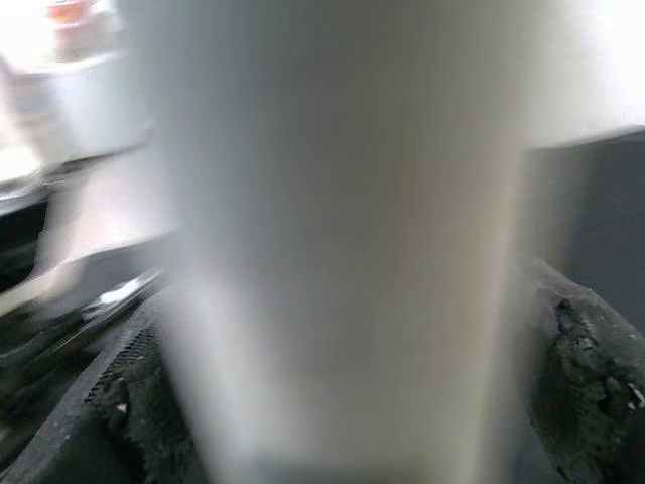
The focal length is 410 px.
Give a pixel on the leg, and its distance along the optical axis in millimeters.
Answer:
(333, 243), 49 millimeters

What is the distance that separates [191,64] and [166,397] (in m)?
0.051

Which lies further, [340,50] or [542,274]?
[542,274]

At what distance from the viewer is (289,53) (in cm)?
4.0

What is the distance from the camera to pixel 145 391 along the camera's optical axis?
6.3 centimetres

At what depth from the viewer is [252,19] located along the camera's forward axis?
3.9 centimetres

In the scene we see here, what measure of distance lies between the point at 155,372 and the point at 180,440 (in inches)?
0.52

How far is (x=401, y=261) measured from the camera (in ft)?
0.164

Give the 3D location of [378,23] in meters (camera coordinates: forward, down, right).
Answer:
(0.039, -0.021, 0.005)

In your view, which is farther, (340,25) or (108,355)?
(108,355)

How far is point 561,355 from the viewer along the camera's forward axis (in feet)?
0.217

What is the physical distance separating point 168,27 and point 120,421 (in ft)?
0.179

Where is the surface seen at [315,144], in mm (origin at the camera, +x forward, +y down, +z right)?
(44, -10, -1)

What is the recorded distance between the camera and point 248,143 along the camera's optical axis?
0.045 meters

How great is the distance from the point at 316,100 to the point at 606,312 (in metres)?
0.059

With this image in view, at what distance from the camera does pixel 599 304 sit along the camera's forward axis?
6.7 centimetres

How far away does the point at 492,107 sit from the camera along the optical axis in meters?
0.044
